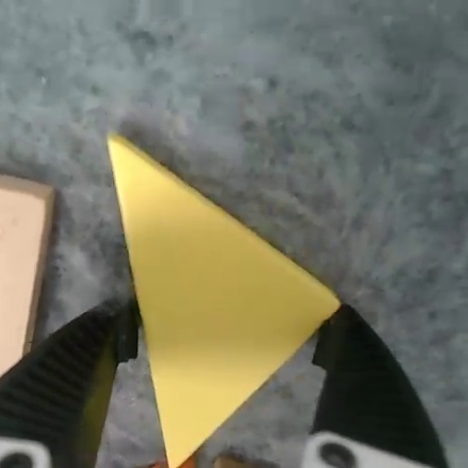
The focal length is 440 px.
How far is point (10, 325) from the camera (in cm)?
10.4
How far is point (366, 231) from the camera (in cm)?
10.6
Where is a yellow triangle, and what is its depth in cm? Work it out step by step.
Position in the image: (230, 307)
Edge pixels: (138, 302), (304, 270)
Span in pixels = sqrt((304 - 138)^2 + (302 - 270)^2) = 169 px
Physical span ≈ 4.1 cm
Distance = focal length * physical span / span in pixels = 440 * 4.1 / 169 = 10.7 cm
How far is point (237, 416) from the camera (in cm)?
12.5
